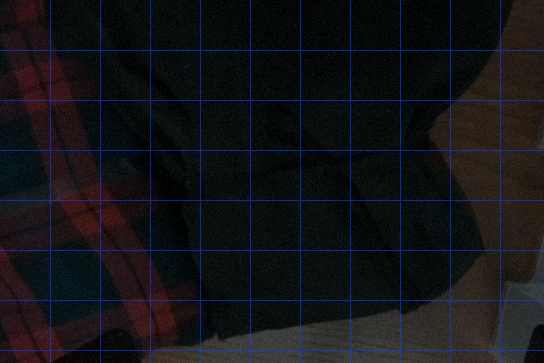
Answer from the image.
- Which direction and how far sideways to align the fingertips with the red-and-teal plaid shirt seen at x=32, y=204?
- 0.180 meters to the left.
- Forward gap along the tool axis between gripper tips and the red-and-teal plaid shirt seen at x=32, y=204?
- 0.154 meters.
